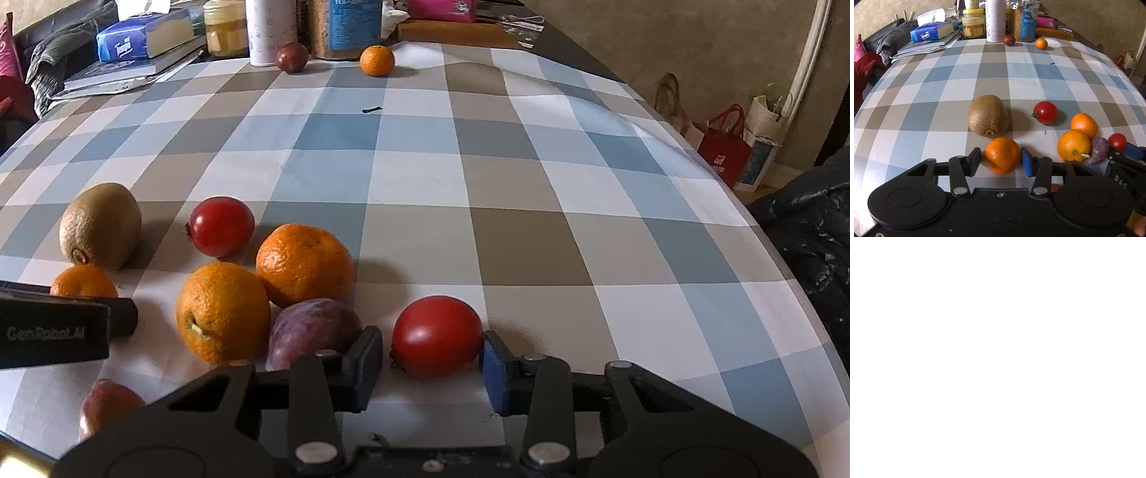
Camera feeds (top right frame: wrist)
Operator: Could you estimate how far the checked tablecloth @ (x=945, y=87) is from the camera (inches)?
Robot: 9.8
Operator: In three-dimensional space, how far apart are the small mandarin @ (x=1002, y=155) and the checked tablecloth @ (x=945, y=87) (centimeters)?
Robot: 18.8
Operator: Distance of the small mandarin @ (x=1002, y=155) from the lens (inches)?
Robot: 5.2
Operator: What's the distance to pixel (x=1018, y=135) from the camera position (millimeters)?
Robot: 184
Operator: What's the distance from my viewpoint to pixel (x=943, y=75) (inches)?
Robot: 10.8
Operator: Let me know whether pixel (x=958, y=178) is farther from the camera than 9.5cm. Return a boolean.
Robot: False
